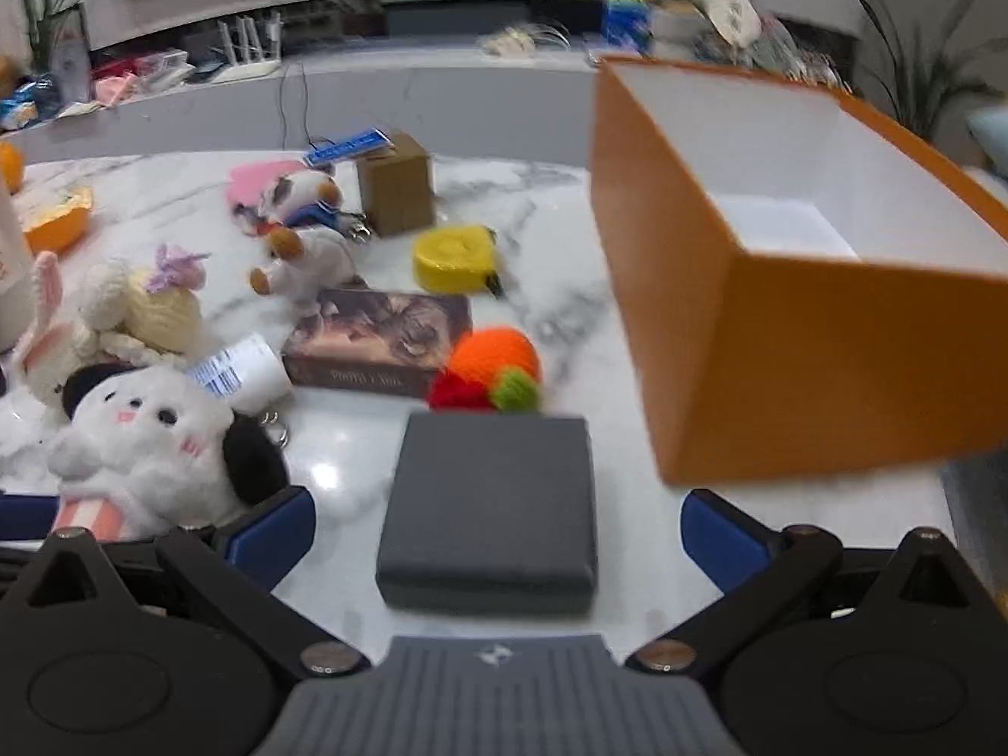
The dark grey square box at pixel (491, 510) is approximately 6.7 cm in width.
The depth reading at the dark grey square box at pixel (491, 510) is 17.7 cm.
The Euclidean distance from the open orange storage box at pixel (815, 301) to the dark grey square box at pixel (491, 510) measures 12.2 cm.
